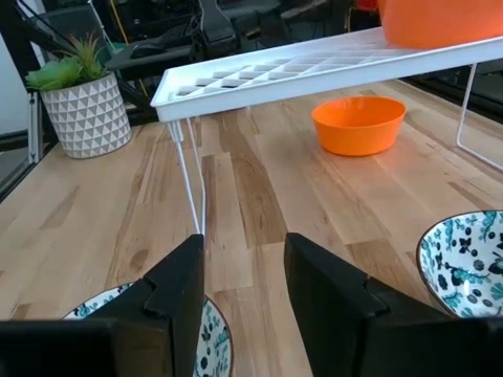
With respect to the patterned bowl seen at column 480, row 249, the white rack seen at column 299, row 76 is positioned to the left in the frame.
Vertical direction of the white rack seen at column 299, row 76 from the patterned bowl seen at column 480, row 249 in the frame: up
